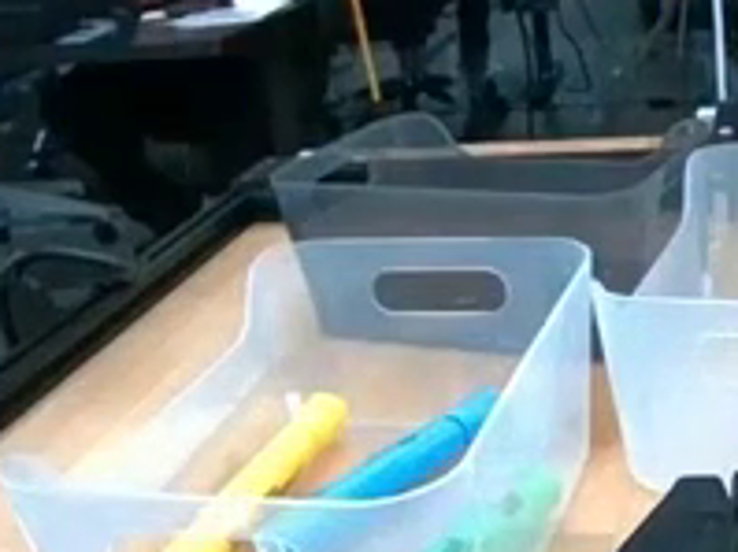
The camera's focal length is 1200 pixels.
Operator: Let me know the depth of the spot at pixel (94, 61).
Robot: 208.2 cm
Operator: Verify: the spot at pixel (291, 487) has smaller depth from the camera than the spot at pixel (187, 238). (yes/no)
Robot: yes
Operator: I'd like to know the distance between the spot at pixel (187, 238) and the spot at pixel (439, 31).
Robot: 271.8 cm
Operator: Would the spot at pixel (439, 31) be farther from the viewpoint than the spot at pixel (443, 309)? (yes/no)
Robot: yes
